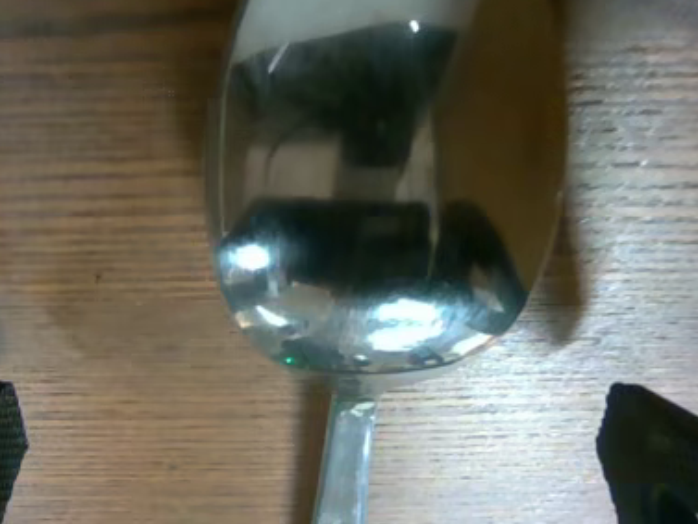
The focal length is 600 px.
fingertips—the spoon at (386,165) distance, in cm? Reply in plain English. From the fingertips, the distance to the spoon at (386,165) comes to 4.7cm.
